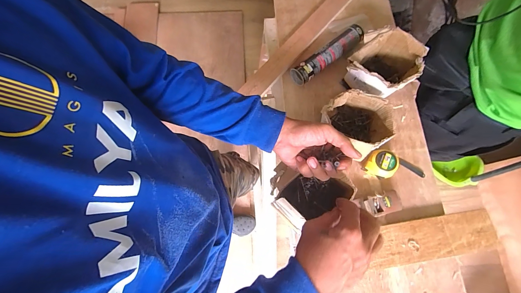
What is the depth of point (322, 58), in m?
0.602
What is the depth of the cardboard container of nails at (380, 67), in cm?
57.2
